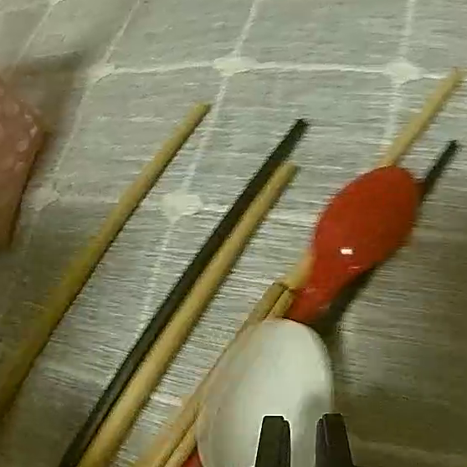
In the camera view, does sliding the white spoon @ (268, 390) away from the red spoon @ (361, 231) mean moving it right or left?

left

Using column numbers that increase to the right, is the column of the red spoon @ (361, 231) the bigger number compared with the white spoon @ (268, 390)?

yes

